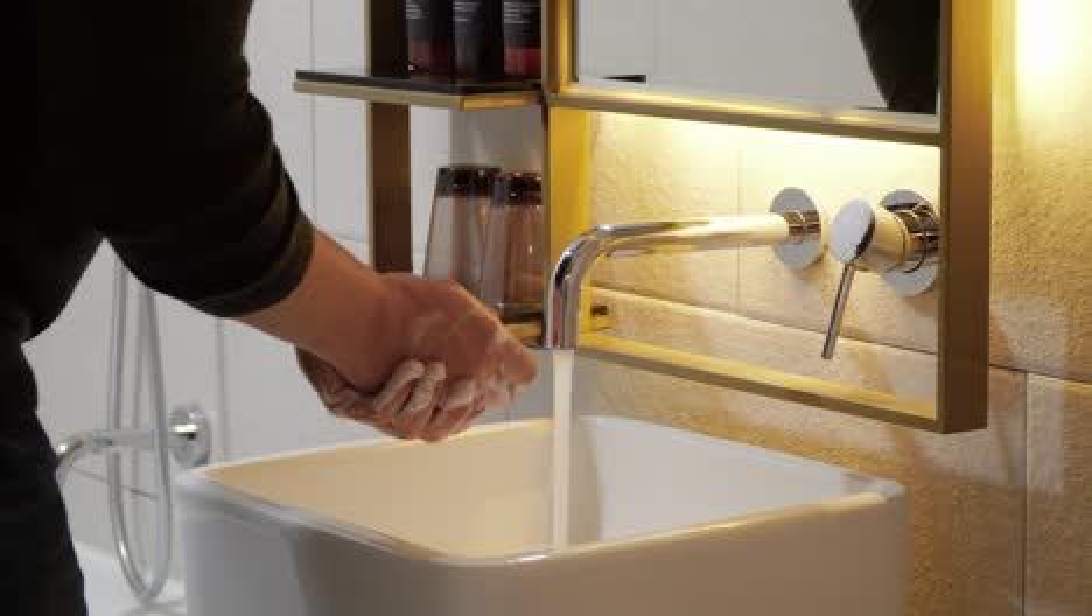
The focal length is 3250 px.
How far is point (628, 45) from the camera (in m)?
2.48
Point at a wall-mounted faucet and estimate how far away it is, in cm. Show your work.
Location: (680, 236)
Opposite edges: (547, 290), (820, 213)
Span in the image = sqrt((820 - 547)^2 + (290 - 213)^2) = 284 px
Real span ≈ 20.1 cm
Distance = focal length * real span / span in the image = 3250 * 20.1 / 284 = 230.0 cm
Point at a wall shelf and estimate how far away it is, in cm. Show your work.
Location: (421, 89)
Opposite edges: (295, 82), (540, 99)
Span in the image = sqrt((540 - 295)^2 + (99 - 82)^2) = 246 px
Real span ≈ 19.1 cm
Distance = focal length * real span / span in the image = 3250 * 19.1 / 246 = 252.3 cm
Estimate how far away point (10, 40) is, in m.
1.87
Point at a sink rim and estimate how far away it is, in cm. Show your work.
Location: (435, 556)
Opposite edges: (183, 500), (904, 493)
Span in the image = sqrt((904 - 183)^2 + (500 - 493)^2) = 721 px
Real span ≈ 49.9 cm
Distance = focal length * real span / span in the image = 3250 * 49.9 / 721 = 224.9 cm
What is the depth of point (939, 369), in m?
2.22
